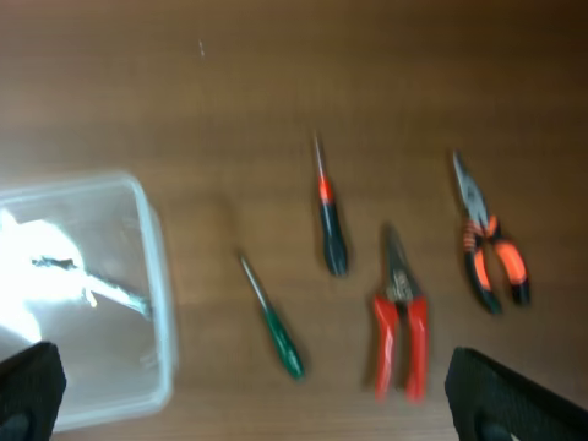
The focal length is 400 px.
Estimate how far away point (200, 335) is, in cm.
39.6
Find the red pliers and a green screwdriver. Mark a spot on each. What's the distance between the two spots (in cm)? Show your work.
Red pliers: at (399, 295), depth ≈ 39.3 cm
Green screwdriver: at (286, 348), depth ≈ 38.2 cm
Gap in the image plane ≈ 12.4 cm
Depth gap = 39.3 − 38.2 = 1.1 cm
Total distance = √(gap in the image plane² + depth gap²) = √(12.4² + 1.1²) = 12.4 cm
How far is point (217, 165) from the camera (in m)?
0.42
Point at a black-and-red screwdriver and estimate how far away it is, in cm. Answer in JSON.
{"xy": [335, 249], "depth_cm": 39.2}
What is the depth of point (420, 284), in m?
0.40
